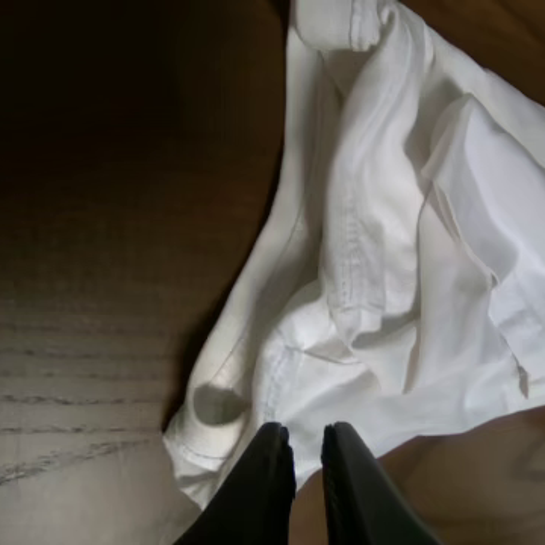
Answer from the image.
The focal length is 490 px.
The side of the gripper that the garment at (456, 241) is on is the right.
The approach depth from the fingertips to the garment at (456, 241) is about 10.7 centimeters.
